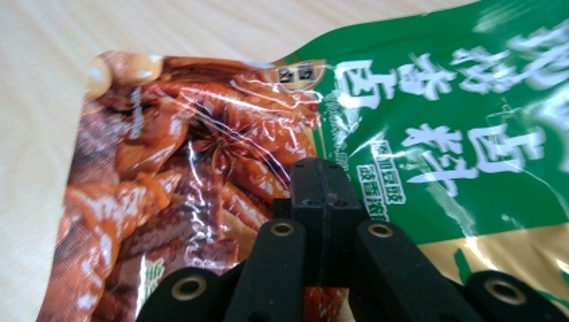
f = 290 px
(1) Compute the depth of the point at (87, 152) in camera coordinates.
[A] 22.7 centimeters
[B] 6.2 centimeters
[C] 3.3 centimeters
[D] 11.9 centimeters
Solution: D
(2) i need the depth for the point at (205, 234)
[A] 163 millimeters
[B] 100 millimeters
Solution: B
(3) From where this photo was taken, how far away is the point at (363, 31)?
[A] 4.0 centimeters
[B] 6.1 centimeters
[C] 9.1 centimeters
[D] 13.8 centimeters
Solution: D
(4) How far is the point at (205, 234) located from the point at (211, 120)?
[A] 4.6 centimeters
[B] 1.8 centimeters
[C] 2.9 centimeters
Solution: A
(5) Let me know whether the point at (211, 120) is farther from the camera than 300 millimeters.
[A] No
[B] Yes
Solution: A
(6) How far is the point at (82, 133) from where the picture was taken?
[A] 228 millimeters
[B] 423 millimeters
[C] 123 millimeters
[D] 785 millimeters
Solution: C
